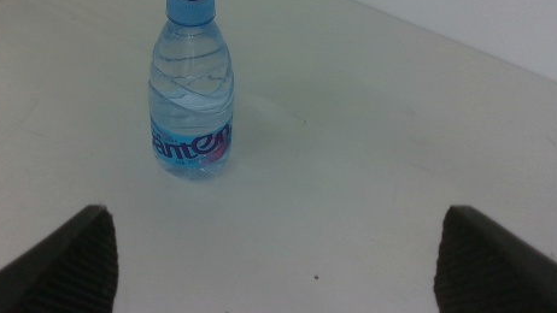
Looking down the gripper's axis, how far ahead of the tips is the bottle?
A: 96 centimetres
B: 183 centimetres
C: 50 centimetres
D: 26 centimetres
D

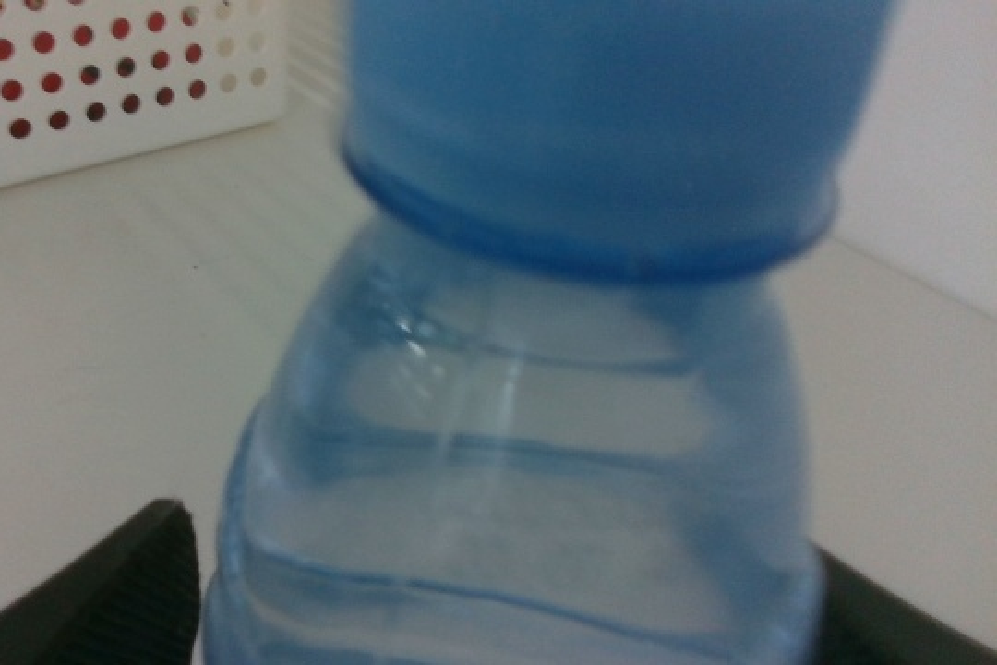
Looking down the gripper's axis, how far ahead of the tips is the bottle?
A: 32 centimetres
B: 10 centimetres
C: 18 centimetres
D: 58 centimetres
B

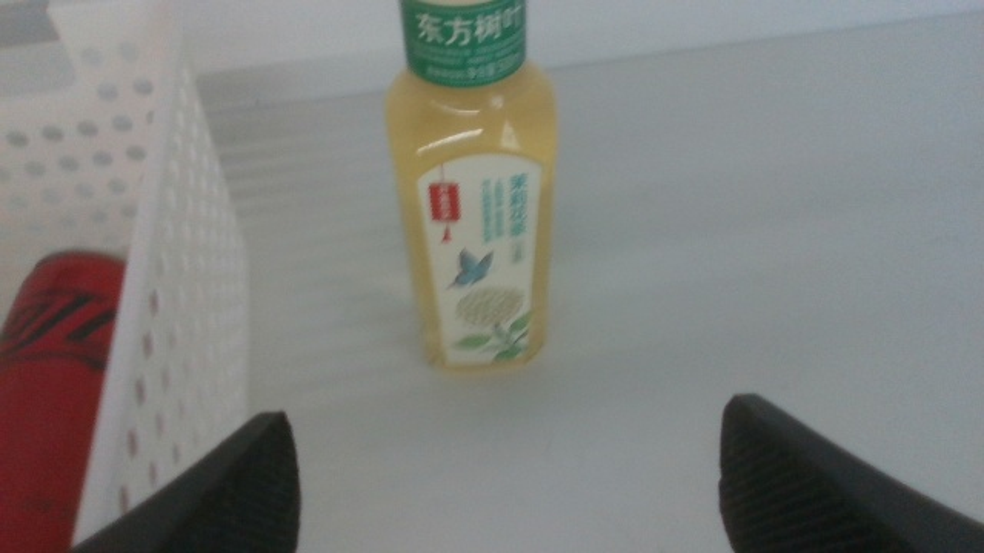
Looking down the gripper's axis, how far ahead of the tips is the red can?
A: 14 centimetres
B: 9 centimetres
A

